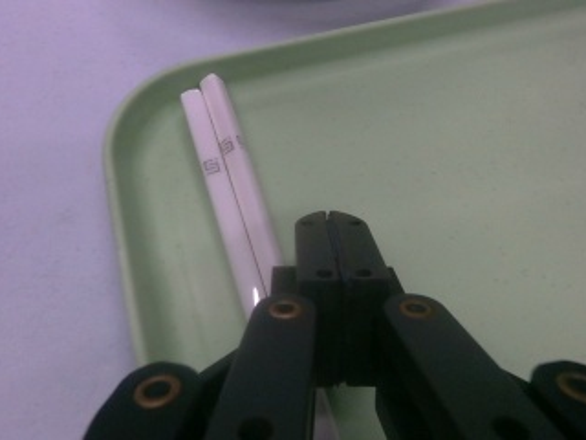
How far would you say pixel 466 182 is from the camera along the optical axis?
0.132 metres

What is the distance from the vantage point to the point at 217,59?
0.134 meters

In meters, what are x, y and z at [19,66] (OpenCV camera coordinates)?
(-0.101, -0.056, 0.145)

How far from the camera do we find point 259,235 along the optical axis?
0.117 meters

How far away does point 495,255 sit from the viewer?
0.399 ft

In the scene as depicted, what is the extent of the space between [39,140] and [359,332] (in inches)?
4.81

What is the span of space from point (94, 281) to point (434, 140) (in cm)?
11.8

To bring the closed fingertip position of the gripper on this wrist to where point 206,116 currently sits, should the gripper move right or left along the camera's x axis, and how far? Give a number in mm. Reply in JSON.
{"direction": "left", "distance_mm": 37}

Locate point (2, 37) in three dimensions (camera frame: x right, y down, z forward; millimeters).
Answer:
(-112, -70, 151)

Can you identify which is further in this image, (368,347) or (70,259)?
(70,259)

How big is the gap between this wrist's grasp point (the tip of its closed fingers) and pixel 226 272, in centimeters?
2.9

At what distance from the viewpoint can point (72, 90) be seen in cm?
14.2

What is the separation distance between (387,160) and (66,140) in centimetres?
10.8

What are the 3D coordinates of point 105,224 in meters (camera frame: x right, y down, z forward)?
(-0.057, 0.001, 0.120)

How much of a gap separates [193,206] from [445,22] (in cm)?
12.2

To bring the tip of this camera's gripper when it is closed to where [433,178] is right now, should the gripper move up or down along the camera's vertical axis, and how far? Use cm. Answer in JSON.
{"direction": "up", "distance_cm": 2.1}

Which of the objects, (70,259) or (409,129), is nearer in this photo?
(70,259)

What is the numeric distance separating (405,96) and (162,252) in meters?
0.101

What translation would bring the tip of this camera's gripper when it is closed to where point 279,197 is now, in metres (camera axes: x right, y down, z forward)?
(-0.013, -0.015, 0.011)

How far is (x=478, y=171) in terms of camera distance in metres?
0.134

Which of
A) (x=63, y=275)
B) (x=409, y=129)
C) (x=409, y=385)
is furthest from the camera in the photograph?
(x=409, y=129)

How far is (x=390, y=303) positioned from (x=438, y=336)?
11mm

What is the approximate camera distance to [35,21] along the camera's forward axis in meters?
0.156

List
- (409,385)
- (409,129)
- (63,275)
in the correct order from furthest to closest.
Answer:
(409,129), (63,275), (409,385)

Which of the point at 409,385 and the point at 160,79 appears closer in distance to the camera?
the point at 409,385

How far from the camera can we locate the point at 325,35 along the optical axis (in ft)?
0.469

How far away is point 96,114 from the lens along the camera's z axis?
138mm
